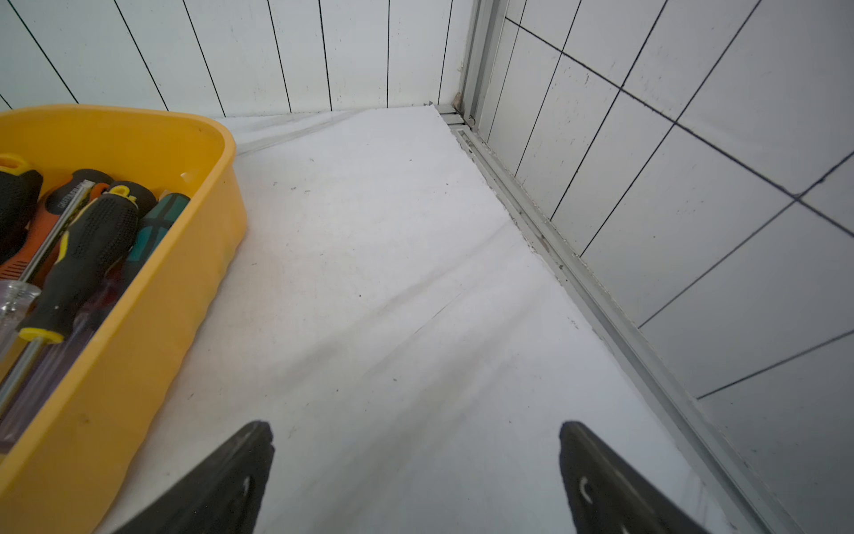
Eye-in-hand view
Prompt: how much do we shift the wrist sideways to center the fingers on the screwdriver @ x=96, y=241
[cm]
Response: Left by 17.8 centimeters

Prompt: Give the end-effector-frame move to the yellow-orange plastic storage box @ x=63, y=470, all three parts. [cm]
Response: Left by 11.7 centimeters, down by 1.2 centimeters, back by 0.4 centimeters

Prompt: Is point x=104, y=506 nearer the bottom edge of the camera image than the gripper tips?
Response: Yes

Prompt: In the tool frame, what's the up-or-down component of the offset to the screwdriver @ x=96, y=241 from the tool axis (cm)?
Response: Up by 2.6 centimeters

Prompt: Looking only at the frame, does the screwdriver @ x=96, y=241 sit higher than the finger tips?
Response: Yes

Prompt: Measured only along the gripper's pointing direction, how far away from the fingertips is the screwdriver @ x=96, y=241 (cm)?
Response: 8.9 centimeters

